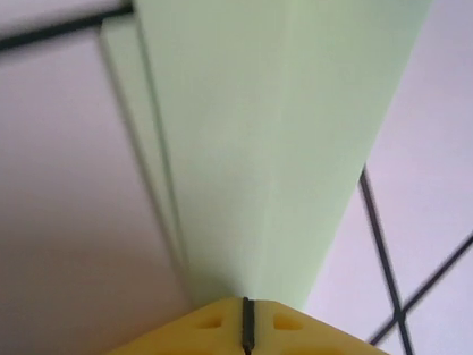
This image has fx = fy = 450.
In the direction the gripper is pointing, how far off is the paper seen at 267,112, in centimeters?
Roughly 2.6 cm.
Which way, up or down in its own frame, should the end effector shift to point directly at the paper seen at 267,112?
Up.
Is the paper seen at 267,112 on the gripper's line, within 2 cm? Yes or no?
No.
